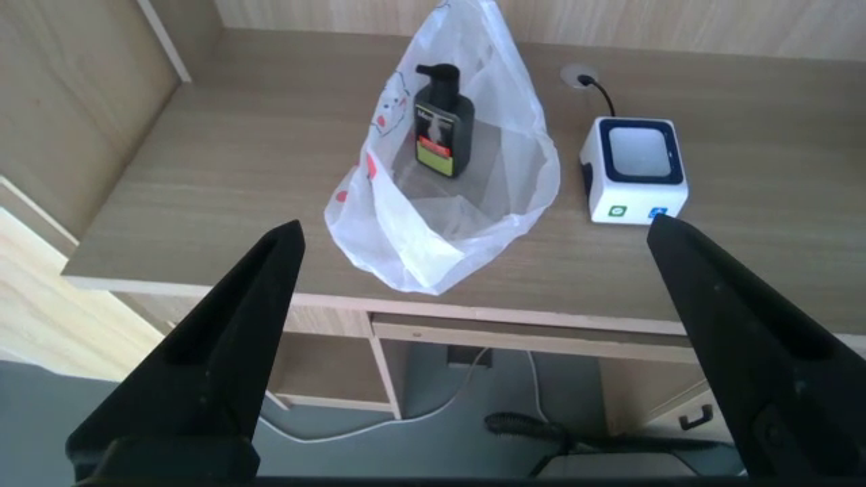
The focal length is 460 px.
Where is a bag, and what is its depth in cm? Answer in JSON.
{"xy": [422, 225], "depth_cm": 39.6}
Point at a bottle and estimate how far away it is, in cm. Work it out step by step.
Pixel: (443, 107)
Endpoints: (414, 121), (474, 121)
Size in the image = 474 − 414 = 60 px
Physical size ≈ 6.6 cm
Depth = focal length × physical size ÷ size in the image = 460 × 6.6 ÷ 60 = 50.6 cm
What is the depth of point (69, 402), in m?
1.091
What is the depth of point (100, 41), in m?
0.521
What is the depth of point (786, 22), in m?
0.646
